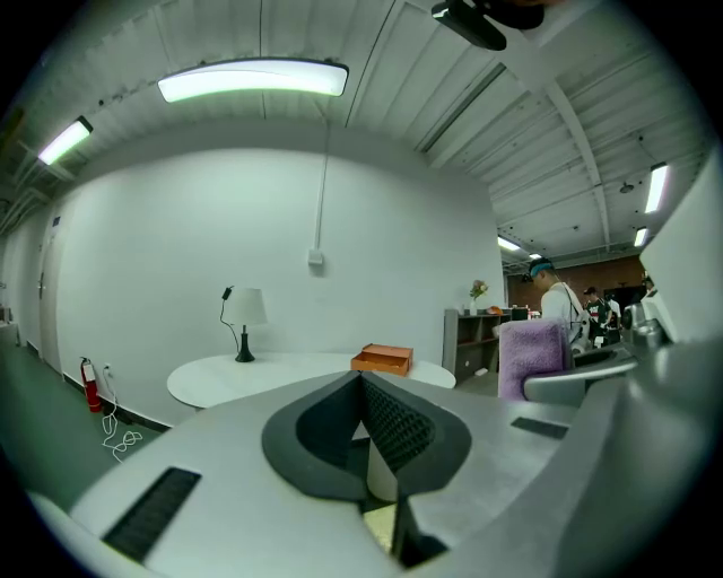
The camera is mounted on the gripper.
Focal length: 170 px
Please compute the straight-line distance between pixel (365, 266) and the lamp near (243, 322). Measure in inches. 29.9 in
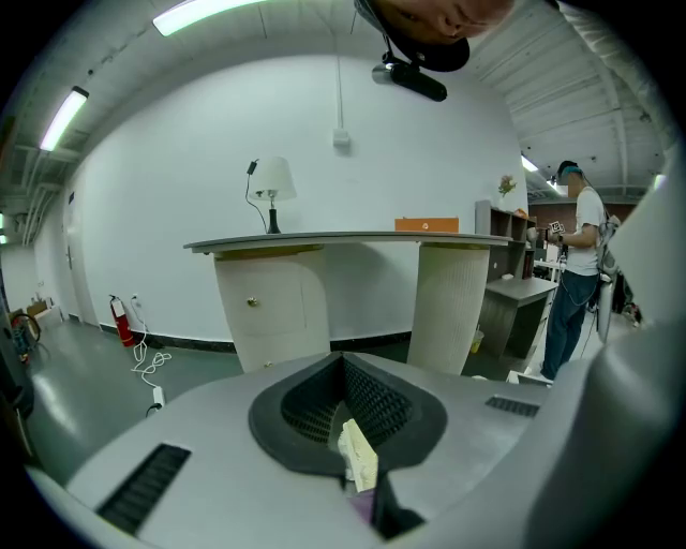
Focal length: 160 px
Please compute the straight-line distance between the white desk near (268, 305) and pixel (442, 292). Measure in inches. 22.3 in
